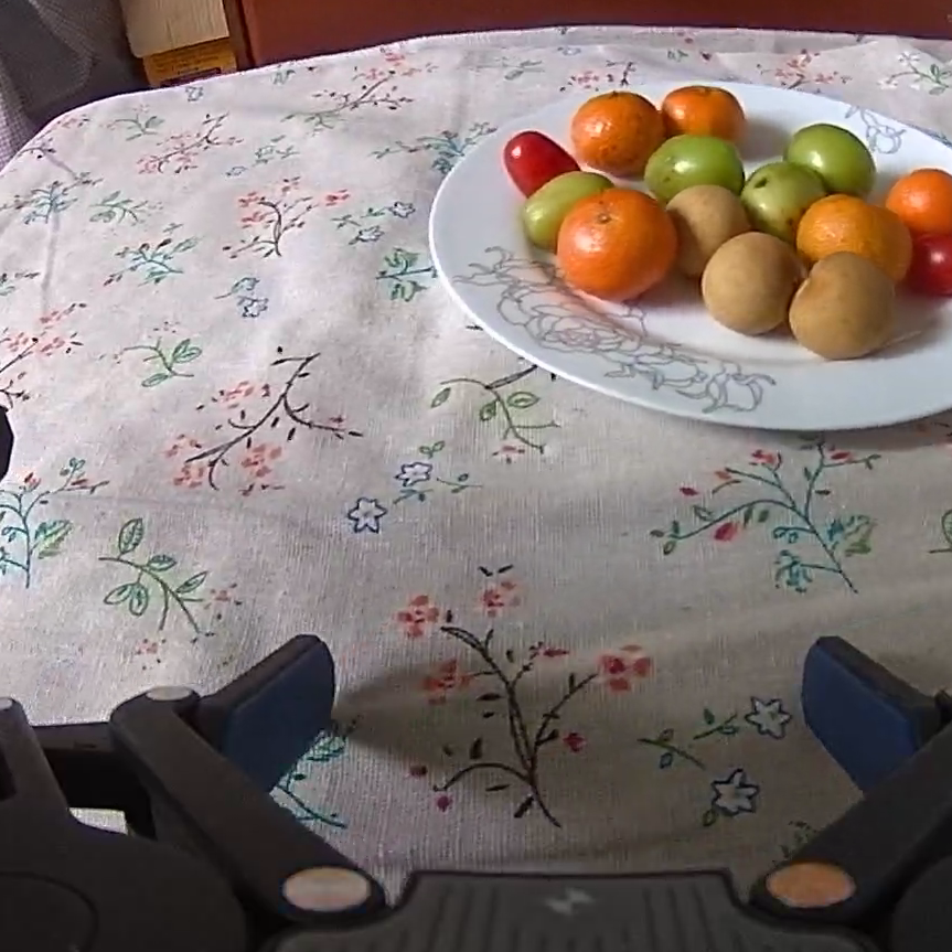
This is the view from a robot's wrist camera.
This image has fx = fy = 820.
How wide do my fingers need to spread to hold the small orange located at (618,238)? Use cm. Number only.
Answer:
3.4
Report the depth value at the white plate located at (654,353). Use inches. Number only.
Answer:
8.4
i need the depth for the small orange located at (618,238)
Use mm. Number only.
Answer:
220
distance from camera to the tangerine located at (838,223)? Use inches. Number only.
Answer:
8.6
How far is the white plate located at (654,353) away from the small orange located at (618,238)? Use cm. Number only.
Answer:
3.4
